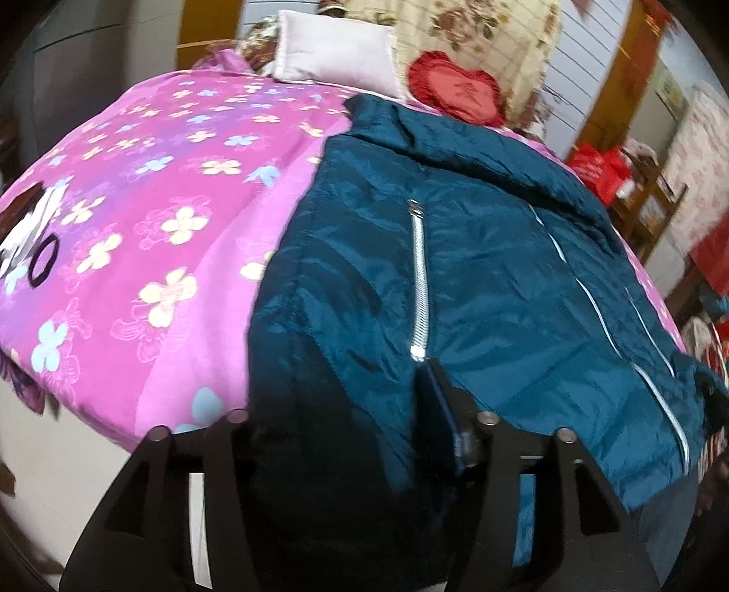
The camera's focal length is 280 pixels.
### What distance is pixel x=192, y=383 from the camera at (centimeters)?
10.7 centimeters

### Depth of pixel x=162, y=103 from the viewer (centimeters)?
35.3 centimeters

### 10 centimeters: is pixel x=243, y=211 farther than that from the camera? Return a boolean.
true

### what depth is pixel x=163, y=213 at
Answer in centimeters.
16.9 centimeters

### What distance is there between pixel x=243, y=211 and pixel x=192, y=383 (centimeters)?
12.9 centimeters

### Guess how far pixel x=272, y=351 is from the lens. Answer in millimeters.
106 millimeters

